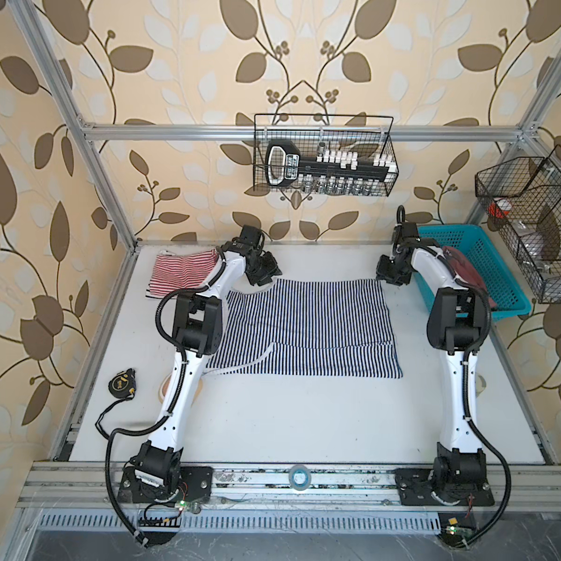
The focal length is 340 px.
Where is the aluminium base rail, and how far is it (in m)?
(555, 513), 0.766 m
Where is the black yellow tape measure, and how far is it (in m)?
(123, 385), 0.873 m
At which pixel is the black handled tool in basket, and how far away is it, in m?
(285, 166), 0.857 m
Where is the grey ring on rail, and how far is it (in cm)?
(299, 476), 76.7 cm
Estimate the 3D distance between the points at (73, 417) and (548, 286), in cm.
113.2
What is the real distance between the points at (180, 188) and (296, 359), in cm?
64.0
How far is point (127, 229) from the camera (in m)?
1.210
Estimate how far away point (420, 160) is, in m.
1.002
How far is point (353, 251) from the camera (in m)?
1.190
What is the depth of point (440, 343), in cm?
68.8
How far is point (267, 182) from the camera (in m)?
0.892
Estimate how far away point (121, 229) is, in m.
1.198
